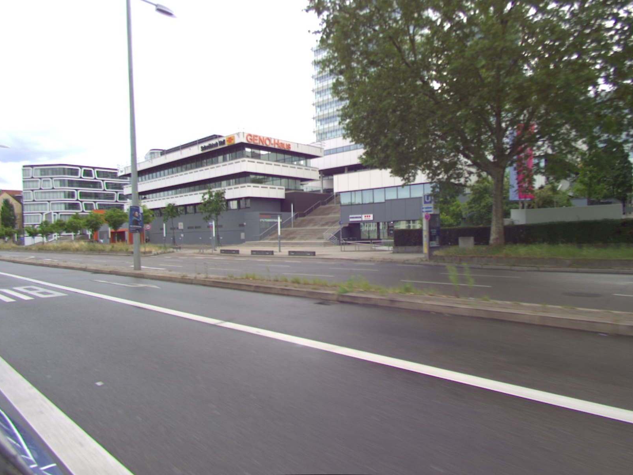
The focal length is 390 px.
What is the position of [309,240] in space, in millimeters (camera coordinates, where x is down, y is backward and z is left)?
(362, -55296, 923)

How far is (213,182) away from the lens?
73739mm

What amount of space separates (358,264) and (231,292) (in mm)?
14226

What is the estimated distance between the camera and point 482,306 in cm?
722

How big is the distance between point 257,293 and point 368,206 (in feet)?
136

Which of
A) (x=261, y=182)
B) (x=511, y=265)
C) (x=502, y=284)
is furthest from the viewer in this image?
(x=261, y=182)

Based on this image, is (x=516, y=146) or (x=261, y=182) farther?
(x=261, y=182)

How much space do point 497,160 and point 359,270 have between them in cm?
995

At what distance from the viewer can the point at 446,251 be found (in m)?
22.3

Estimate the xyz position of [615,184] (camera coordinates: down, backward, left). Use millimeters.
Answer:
(-7319, -54410, -42194)

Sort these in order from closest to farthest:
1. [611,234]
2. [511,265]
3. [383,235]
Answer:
[511,265]
[611,234]
[383,235]

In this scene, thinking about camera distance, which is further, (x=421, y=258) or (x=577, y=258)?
(x=421, y=258)

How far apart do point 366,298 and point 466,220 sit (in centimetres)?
3297

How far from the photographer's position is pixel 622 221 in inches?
822

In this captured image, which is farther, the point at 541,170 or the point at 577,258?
the point at 541,170

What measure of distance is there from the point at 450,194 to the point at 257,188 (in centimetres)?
4788

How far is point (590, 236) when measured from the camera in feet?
71.1

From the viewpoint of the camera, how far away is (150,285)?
1377 cm

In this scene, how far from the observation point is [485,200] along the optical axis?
32169mm

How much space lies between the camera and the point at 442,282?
1359 centimetres

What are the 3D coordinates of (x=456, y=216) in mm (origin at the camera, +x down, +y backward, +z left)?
(-1854, -34769, -12473)

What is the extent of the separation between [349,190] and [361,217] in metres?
3.99

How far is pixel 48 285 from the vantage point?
14969 mm
